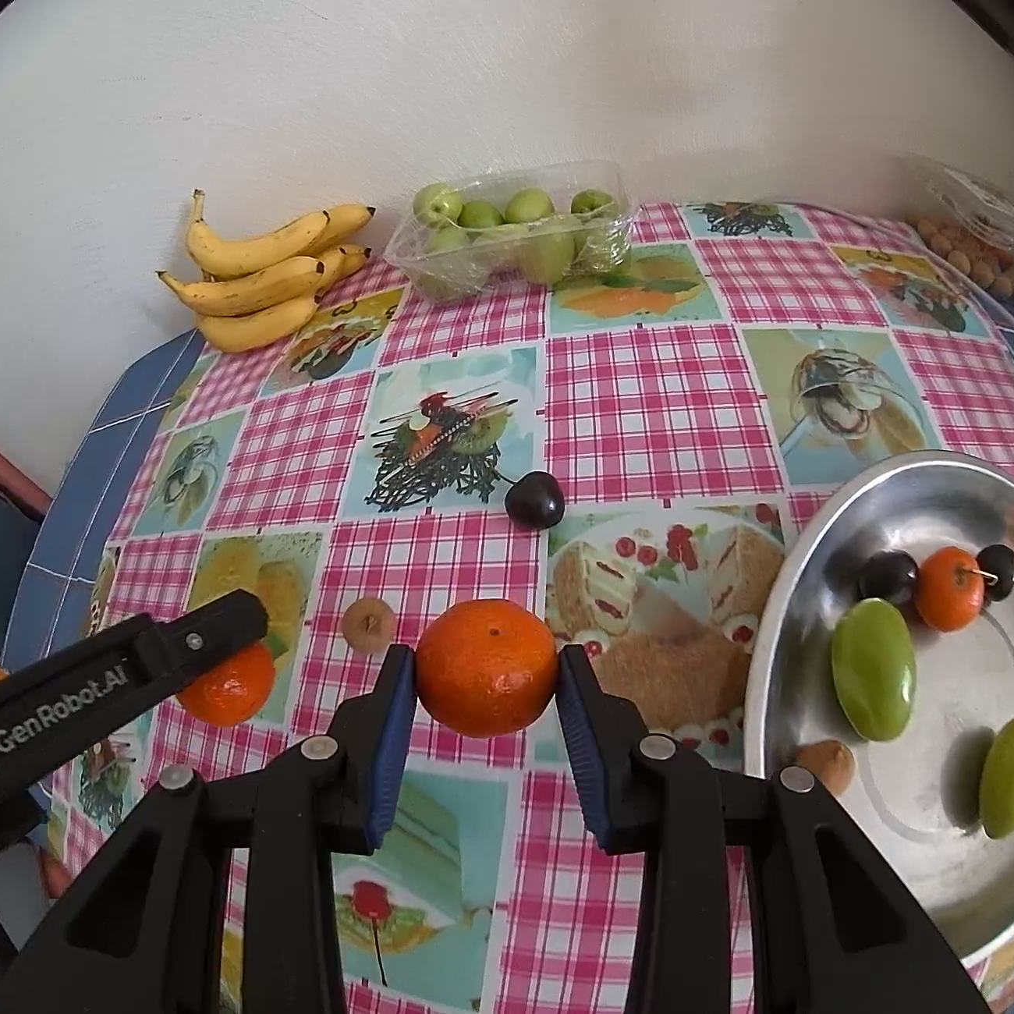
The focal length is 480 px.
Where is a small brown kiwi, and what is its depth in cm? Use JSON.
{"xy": [368, 625], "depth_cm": 21.0}
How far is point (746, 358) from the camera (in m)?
0.232
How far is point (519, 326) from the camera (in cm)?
29.4
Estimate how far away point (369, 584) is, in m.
0.242
